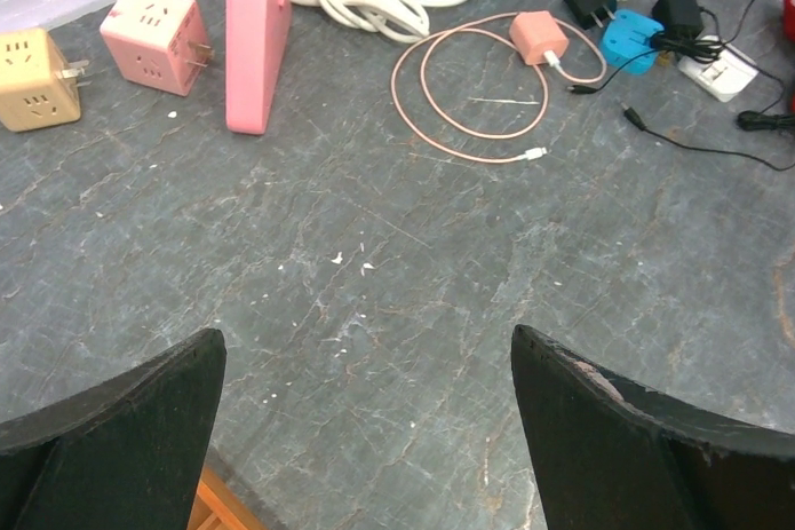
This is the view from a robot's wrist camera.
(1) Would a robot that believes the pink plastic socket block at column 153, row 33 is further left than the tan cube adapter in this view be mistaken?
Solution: Yes
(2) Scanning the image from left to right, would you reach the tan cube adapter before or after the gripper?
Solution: Before
